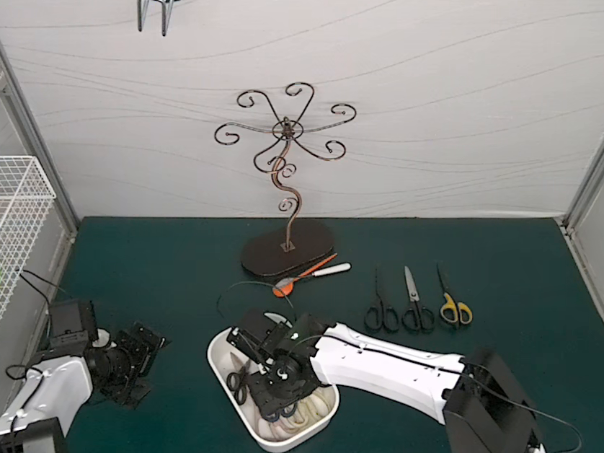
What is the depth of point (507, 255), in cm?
118.4
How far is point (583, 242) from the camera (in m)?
1.261
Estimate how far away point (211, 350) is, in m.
0.949
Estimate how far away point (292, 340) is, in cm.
66.9
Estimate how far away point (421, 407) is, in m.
0.565
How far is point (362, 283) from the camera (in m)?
1.129
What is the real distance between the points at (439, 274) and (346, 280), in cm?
20.3
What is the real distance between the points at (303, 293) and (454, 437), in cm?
61.1
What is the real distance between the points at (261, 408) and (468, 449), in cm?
35.5
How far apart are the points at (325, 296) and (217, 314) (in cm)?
41.0
